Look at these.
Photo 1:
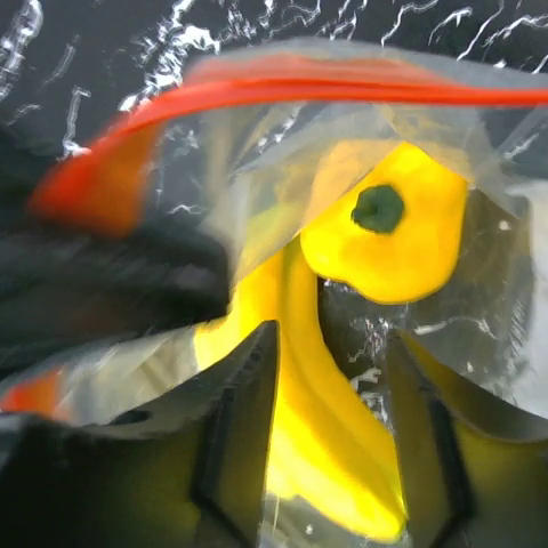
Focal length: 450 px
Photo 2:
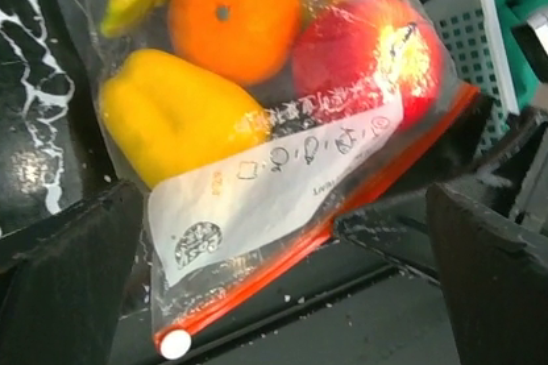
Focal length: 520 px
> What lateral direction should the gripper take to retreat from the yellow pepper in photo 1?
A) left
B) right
A
